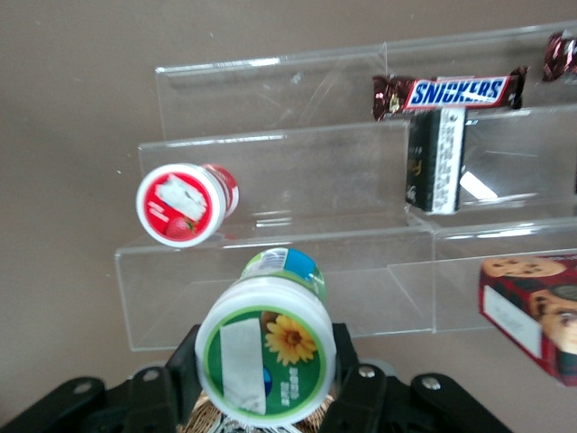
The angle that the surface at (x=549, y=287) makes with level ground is 88 degrees.
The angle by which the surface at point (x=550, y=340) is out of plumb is 10 degrees.
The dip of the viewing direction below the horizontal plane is 81 degrees.
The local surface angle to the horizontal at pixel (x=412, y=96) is 15 degrees.
